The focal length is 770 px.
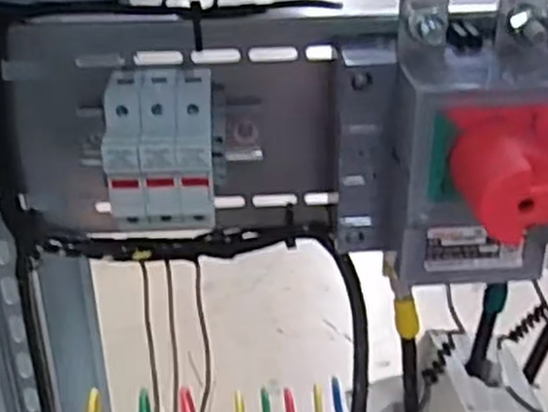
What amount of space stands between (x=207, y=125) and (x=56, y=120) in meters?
0.103

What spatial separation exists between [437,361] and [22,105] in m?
0.292

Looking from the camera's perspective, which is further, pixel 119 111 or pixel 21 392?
pixel 21 392

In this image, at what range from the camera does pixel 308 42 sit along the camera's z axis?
42.3 centimetres

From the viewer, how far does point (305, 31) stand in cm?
42.3

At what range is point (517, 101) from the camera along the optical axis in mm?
359

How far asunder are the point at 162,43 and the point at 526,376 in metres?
0.309

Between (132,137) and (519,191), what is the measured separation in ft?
0.599

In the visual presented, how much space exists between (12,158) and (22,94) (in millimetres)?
38

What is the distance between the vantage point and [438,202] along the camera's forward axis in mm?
373

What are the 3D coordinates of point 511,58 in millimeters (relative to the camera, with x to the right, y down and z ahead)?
(121, -75, 396)

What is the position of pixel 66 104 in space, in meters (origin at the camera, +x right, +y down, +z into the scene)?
(-0.116, -0.057, 0.432)

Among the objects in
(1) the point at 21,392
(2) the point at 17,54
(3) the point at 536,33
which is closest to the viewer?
(3) the point at 536,33

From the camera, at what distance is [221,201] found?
1.516 ft

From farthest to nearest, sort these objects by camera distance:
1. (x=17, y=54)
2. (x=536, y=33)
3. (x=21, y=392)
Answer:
(x=21, y=392) > (x=17, y=54) > (x=536, y=33)

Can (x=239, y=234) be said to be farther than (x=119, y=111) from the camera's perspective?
Yes

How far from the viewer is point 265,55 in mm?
421

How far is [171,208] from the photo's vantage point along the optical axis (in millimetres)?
404

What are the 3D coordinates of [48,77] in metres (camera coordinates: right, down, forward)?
(-0.124, -0.071, 0.426)

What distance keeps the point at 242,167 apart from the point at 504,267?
0.158 metres

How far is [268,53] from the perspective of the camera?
421mm

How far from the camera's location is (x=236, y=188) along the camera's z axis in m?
0.461

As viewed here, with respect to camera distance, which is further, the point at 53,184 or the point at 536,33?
the point at 53,184
